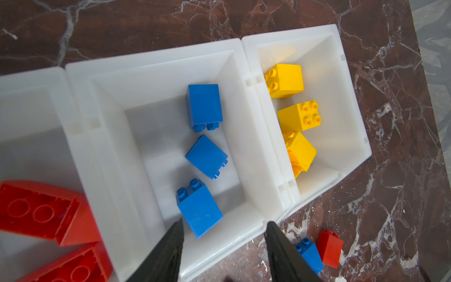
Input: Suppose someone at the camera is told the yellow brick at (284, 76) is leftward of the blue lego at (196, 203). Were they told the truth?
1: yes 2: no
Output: 2
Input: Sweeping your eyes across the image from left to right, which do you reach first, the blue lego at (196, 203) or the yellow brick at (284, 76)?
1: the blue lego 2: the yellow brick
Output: 1
